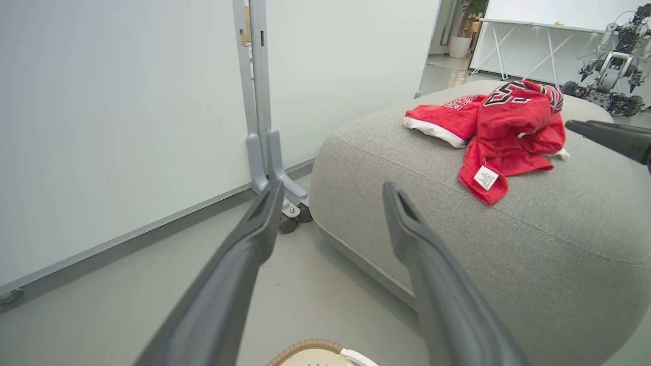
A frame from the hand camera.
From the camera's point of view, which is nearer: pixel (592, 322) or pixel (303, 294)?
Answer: The closer one is pixel (592, 322).
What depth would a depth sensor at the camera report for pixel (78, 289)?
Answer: It's 54.9 cm away.
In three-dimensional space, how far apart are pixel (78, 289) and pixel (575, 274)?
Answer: Roughly 93.4 cm in a straight line.
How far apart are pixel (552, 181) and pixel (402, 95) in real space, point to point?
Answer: Roughly 101.5 cm in a straight line.
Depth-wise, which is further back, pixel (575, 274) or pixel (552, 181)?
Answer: Pixel (552, 181) sits farther back.
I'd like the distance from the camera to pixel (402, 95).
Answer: Estimated at 125.4 cm.
